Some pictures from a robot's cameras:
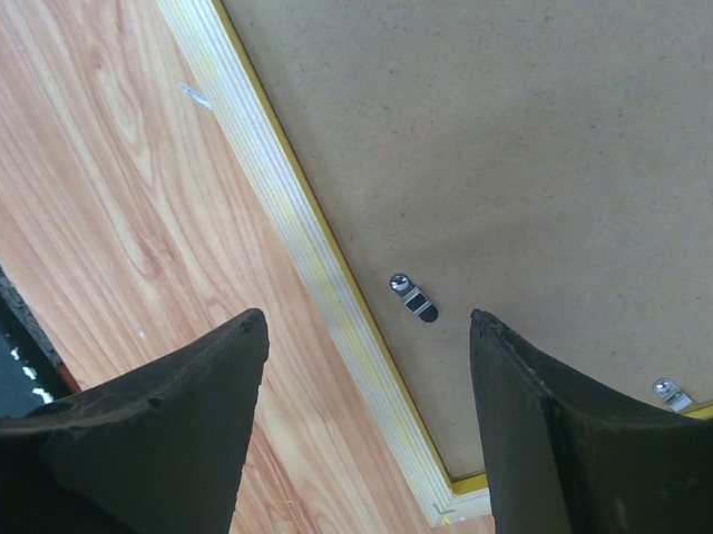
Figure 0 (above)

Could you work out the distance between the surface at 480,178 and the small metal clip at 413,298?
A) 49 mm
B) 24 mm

A) 49 mm

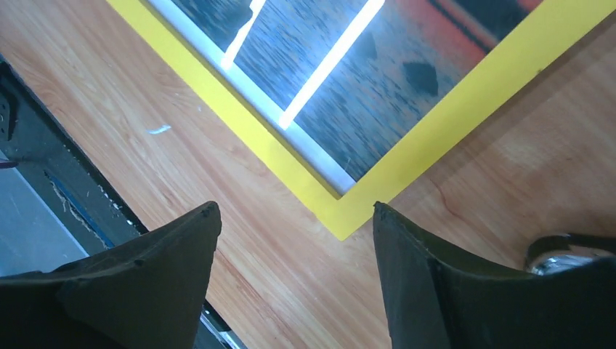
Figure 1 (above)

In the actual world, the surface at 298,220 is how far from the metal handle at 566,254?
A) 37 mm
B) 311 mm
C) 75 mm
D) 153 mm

D) 153 mm

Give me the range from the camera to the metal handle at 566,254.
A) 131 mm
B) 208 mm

A) 131 mm

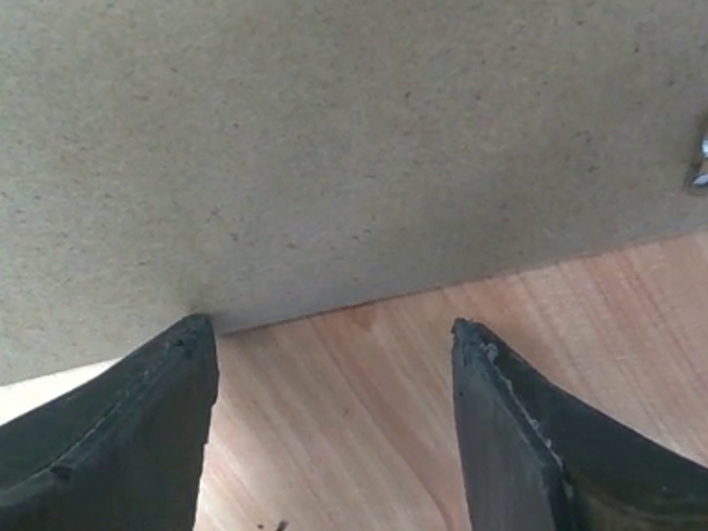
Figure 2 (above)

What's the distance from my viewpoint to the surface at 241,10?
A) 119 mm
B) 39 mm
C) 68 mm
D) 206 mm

A) 119 mm

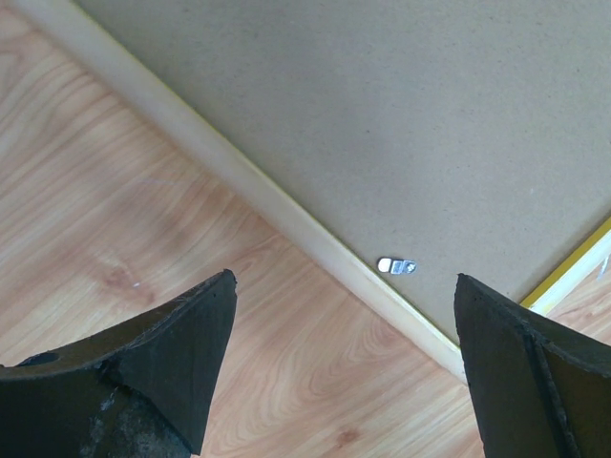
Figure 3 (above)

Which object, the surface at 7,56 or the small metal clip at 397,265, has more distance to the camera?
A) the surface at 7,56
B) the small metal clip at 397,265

B) the small metal clip at 397,265

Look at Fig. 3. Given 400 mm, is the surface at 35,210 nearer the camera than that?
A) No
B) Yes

B) Yes

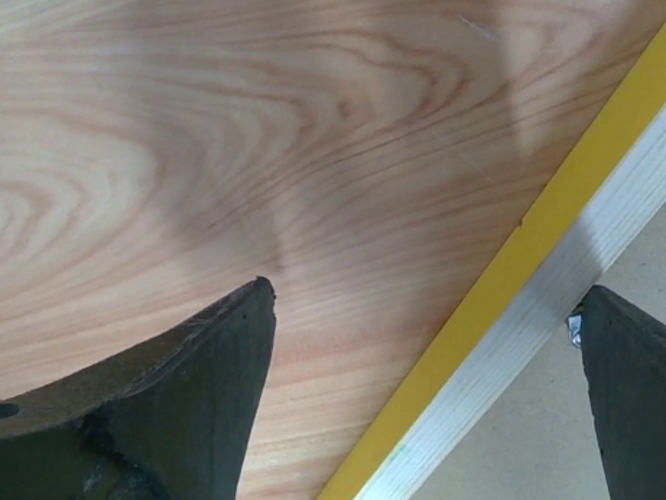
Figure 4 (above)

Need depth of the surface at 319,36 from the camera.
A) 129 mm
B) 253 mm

A) 129 mm

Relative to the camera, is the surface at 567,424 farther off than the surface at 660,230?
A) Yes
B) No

A) Yes

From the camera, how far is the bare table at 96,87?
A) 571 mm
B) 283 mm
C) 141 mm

C) 141 mm

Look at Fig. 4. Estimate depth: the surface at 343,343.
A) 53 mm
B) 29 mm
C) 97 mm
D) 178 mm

D) 178 mm

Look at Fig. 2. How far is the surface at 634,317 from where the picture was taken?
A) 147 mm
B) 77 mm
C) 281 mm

A) 147 mm

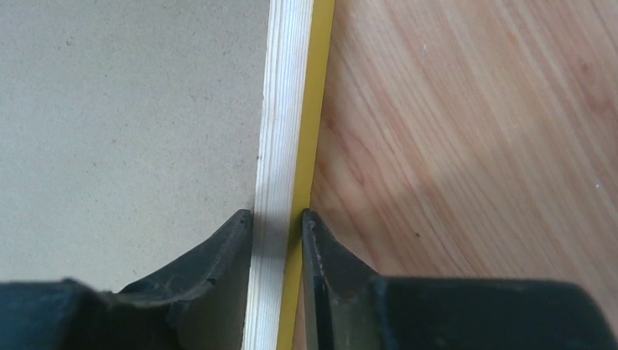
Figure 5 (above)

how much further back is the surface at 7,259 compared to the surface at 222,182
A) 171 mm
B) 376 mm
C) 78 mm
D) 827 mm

C) 78 mm

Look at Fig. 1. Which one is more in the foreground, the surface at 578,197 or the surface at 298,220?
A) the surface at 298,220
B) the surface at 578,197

B) the surface at 578,197

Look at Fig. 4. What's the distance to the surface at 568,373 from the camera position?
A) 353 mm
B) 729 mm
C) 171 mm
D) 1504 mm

C) 171 mm

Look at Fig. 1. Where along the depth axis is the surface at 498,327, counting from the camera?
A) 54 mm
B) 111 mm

A) 54 mm

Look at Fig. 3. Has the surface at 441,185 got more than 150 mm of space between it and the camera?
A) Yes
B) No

A) Yes

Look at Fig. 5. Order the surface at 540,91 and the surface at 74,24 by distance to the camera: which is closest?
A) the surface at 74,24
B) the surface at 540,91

B) the surface at 540,91

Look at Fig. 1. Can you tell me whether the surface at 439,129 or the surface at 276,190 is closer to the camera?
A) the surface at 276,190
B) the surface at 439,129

B) the surface at 439,129

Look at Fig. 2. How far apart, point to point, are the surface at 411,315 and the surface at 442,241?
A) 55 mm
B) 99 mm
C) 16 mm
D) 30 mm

C) 16 mm

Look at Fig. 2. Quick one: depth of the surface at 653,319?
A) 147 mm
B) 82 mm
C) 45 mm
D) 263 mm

A) 147 mm

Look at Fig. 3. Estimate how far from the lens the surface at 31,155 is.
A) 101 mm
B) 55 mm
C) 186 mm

C) 186 mm

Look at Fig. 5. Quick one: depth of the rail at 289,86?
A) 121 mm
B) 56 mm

A) 121 mm

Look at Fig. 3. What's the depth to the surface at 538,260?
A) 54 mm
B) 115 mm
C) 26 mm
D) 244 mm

D) 244 mm

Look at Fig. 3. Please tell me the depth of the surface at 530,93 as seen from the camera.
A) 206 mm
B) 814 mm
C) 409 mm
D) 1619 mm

A) 206 mm

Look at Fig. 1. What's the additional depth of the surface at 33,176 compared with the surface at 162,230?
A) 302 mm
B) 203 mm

A) 302 mm

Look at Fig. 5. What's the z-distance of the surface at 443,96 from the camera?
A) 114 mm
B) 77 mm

A) 114 mm

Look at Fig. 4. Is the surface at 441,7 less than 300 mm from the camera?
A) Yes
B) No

A) Yes

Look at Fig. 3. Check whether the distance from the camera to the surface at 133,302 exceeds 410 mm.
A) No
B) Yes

A) No

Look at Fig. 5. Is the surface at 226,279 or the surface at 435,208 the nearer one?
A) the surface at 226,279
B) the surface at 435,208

A) the surface at 226,279

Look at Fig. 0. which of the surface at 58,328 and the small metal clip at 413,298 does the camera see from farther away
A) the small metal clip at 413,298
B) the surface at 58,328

B) the surface at 58,328

